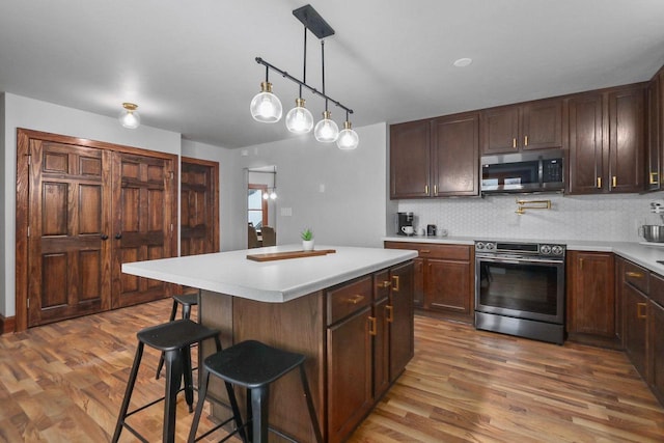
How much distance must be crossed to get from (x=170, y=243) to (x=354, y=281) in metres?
3.75

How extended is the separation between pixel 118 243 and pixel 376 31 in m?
3.85

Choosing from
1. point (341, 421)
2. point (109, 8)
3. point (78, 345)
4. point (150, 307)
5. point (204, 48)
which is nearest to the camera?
point (341, 421)

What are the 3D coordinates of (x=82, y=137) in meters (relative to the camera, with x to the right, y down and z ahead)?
(-2.88, -0.97, 3.71)

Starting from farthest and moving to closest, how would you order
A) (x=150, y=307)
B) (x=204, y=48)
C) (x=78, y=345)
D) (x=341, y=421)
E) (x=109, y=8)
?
(x=150, y=307), (x=78, y=345), (x=204, y=48), (x=109, y=8), (x=341, y=421)

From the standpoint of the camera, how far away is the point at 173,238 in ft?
15.0

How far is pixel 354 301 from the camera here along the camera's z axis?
1.65m

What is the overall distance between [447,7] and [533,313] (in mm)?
2717

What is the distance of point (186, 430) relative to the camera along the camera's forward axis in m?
1.77

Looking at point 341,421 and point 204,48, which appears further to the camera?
point 204,48

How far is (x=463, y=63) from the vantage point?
8.34 feet

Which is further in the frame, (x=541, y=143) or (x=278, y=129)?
(x=278, y=129)

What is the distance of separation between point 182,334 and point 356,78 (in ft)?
7.83

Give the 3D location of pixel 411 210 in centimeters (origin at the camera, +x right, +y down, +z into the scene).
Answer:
(108, -16, 436)

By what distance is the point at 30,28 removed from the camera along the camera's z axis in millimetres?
2086

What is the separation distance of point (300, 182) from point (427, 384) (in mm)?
3419

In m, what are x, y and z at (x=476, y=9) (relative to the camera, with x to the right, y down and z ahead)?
(0.85, -1.25, 1.89)

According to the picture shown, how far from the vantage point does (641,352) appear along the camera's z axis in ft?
7.02

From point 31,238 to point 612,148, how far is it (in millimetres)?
5804

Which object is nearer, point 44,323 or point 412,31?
point 412,31

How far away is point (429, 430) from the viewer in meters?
1.75

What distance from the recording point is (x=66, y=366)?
2.49m

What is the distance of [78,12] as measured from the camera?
1.93 metres
